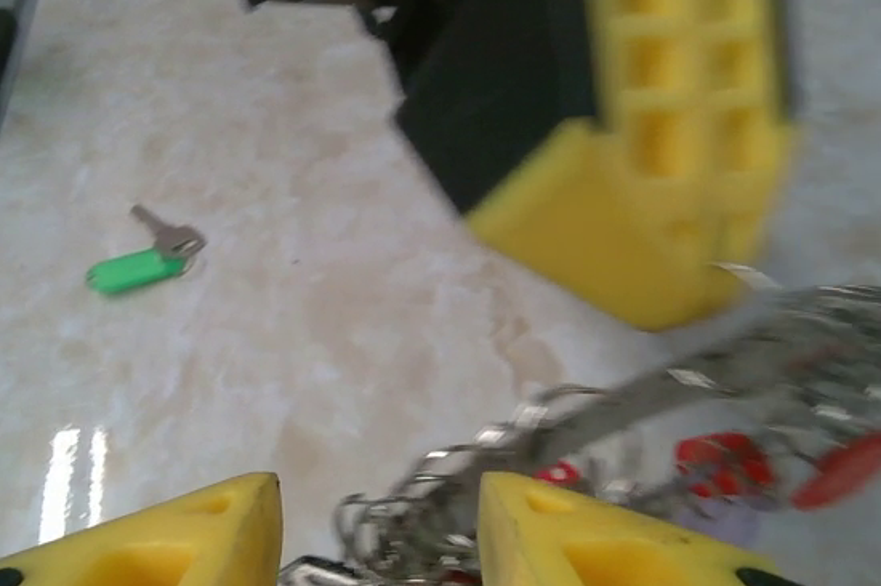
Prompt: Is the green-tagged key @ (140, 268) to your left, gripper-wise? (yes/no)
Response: yes

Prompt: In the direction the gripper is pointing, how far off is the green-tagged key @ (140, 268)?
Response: 22.0 centimeters

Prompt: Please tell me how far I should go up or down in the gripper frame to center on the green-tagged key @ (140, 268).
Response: 6.8 centimeters down

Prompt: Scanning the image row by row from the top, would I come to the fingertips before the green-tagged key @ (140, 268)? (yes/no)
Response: no

